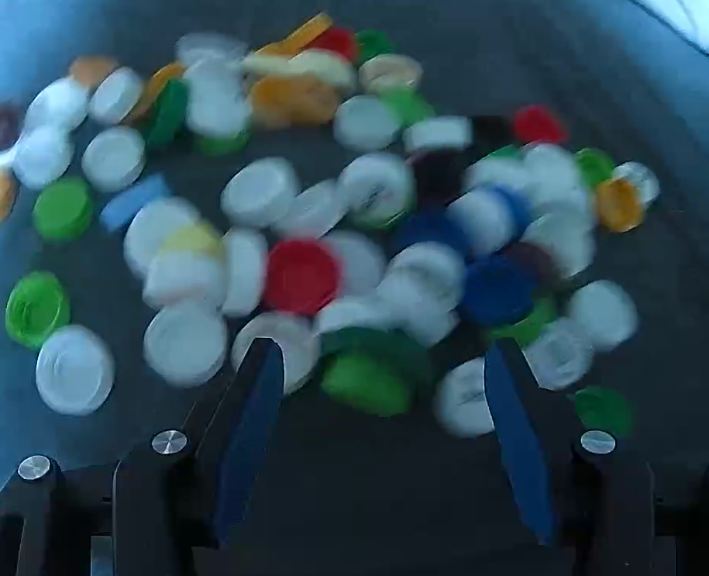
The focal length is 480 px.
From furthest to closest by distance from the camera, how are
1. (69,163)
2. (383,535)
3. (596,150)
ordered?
(596,150) → (69,163) → (383,535)

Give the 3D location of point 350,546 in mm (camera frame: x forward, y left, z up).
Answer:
(134, 2, -81)

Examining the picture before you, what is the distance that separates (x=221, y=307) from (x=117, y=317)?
4.0 centimetres

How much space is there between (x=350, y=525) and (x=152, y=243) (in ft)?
0.394

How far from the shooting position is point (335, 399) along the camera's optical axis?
15.7 cm

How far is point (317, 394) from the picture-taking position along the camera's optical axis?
6.23 inches

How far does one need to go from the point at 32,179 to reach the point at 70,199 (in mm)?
30

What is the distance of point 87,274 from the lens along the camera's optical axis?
16.4cm

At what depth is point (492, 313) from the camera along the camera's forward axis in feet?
0.540

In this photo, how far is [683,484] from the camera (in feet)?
0.214

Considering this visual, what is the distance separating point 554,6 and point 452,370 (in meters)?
0.302

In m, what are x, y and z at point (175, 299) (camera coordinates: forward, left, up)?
(0.161, 0.063, -0.005)

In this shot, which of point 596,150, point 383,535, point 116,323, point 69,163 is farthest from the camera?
point 596,150

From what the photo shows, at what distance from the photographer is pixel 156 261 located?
0.539 feet

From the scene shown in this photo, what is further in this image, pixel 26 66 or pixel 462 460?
pixel 26 66

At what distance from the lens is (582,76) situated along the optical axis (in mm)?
256

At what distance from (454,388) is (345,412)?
0.123 feet

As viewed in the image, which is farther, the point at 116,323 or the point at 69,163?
the point at 69,163

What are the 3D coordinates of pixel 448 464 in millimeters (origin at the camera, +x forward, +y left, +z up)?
(150, -30, -60)

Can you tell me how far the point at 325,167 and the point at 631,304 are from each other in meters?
0.144

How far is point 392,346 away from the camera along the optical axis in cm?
15.9

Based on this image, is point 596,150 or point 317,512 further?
point 596,150

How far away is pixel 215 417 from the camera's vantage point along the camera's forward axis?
8.6 cm
